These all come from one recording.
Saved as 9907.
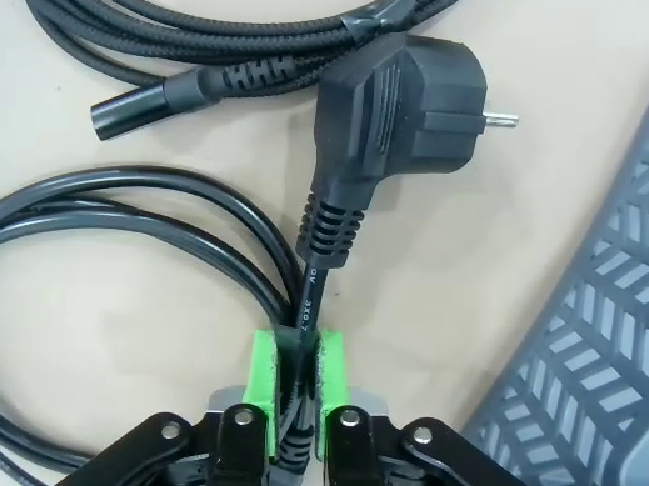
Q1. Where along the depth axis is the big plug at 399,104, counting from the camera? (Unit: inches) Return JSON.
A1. {"estimate_in": 4}

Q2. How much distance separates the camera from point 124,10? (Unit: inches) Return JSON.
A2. {"estimate_in": 4}

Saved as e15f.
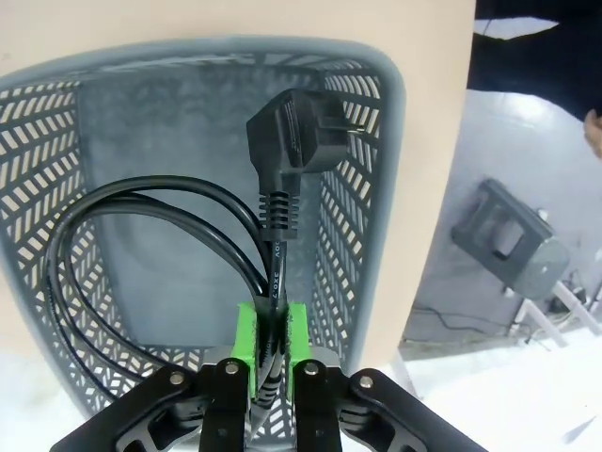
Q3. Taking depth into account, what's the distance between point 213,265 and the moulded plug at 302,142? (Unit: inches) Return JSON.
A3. {"estimate_in": 8}

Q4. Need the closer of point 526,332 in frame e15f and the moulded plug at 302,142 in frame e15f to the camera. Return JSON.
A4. {"estimate": "moulded plug at 302,142 in frame e15f"}

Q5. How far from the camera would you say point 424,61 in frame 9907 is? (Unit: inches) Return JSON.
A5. {"estimate_in": 4}

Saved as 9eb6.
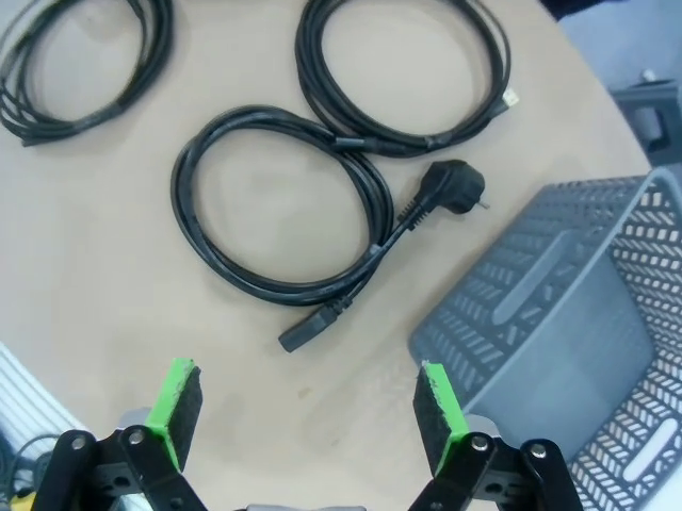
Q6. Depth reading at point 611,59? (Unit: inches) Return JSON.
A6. {"estimate_in": 45}

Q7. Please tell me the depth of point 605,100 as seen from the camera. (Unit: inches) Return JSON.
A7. {"estimate_in": 12}

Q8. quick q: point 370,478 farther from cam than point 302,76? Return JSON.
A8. {"estimate": true}

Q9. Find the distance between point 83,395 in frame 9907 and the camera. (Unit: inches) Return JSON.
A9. {"estimate_in": 6}

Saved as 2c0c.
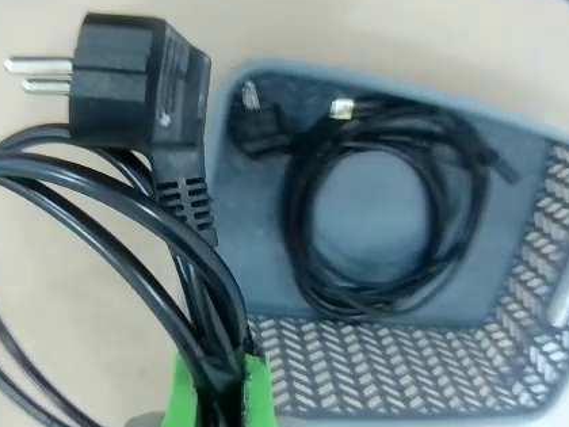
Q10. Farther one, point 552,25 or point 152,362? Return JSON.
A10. {"estimate": "point 152,362"}

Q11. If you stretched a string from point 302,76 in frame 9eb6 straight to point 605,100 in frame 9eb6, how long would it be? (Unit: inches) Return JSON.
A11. {"estimate_in": 12}

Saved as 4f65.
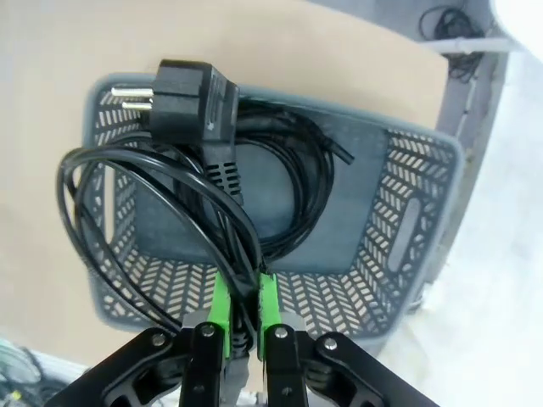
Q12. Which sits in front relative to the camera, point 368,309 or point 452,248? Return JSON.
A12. {"estimate": "point 368,309"}

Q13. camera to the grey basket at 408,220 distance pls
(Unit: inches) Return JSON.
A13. {"estimate_in": 12}

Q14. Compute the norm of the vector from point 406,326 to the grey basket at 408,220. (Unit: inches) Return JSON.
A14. {"estimate_in": 58}

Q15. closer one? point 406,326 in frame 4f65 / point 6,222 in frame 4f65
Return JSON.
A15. {"estimate": "point 6,222 in frame 4f65"}

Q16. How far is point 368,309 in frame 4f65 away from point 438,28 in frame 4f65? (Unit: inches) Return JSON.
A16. {"estimate_in": 53}

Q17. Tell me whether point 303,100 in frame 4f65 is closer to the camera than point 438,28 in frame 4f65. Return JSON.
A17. {"estimate": true}

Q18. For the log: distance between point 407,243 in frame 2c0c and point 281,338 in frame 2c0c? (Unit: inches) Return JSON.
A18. {"estimate_in": 5}

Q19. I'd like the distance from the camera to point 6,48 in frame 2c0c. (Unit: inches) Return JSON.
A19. {"estimate_in": 12}

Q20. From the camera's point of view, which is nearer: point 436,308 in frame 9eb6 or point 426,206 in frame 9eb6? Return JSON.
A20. {"estimate": "point 426,206 in frame 9eb6"}

